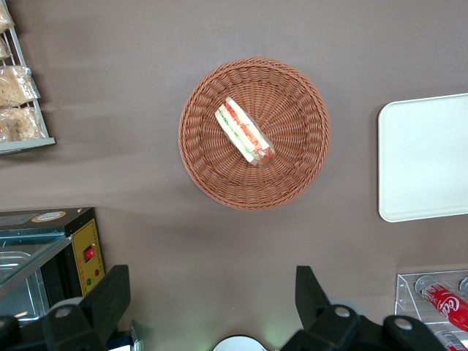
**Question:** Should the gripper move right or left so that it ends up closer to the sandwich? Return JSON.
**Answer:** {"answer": "right"}

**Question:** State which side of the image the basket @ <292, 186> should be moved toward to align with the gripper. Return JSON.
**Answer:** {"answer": "left"}

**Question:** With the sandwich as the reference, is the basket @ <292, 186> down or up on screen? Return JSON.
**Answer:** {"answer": "down"}

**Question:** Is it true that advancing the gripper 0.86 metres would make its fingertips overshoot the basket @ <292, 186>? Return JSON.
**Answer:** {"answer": true}

